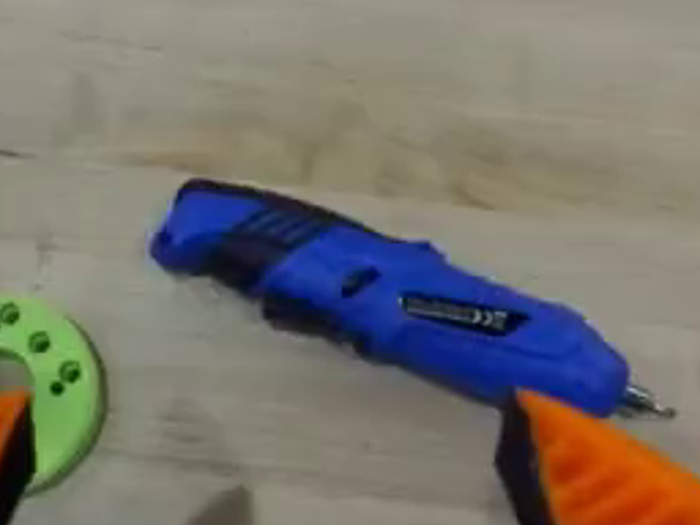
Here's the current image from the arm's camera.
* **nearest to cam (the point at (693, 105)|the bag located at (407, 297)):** Not in view.
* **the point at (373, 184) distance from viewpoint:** 46.2 cm.
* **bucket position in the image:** No bucket in view.
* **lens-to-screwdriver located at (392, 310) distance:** 40.5 cm.
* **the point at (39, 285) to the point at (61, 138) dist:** 7.2 cm.
